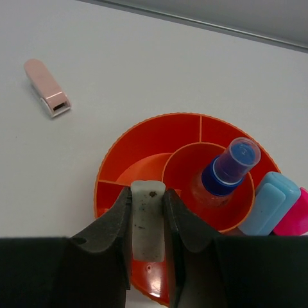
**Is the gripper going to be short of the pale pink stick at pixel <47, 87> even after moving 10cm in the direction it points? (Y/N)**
Y

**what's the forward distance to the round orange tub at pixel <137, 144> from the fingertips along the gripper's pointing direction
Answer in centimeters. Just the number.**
7.7

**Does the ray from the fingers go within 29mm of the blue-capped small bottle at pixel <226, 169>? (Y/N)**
N

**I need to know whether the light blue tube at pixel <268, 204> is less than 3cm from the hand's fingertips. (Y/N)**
N

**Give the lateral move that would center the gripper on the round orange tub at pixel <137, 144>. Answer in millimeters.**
11 to the left

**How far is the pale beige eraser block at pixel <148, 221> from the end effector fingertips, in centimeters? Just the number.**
1.5

